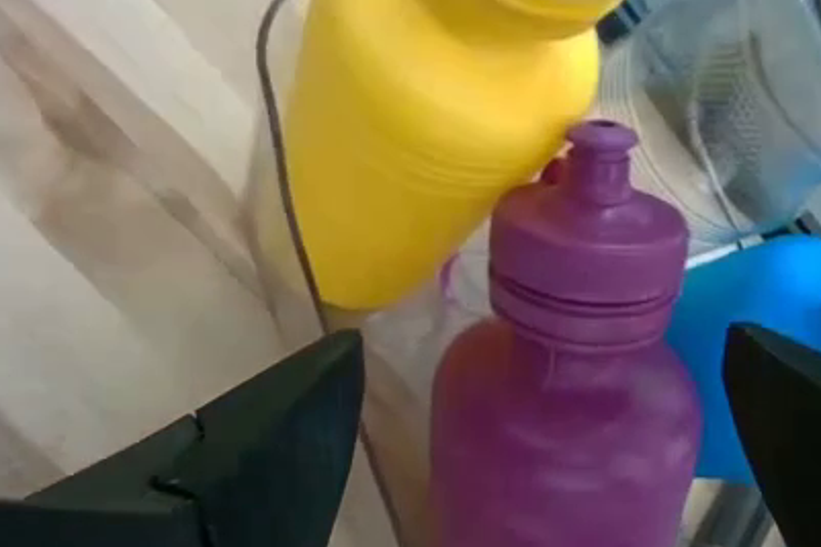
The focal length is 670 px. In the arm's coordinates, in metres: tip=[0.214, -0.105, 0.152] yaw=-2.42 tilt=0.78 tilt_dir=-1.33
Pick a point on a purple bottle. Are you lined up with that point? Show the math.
Purple bottle: pixel (566, 406)
Going straight down, the gripper lands at: (429, 397)
Error right in the image: about 0.024 m
Error up in the image: about -0.003 m
Image right, in the arm's axes = (cos(yaw), sin(yaw)) = (cos(-2.42), sin(-2.42)) = (-0.751, -0.661)
Image up, in the arm's axes = (-sin(yaw), cos(yaw)) = (0.661, -0.751)
Move = error right * image right + error up * image up = 0.024 * (-0.751, -0.661) + (-0.003) * (0.661, -0.751) = (-0.020, -0.014) m
New position = tip + move = (0.214, -0.105) + (-0.020, -0.014) = (0.194, -0.119) m
Length of the move = sqrt((-0.020)^2 + (-0.014)^2) = 0.024 m
Lined up (within 0.02 m)? 0.024 >= 0.02, so no
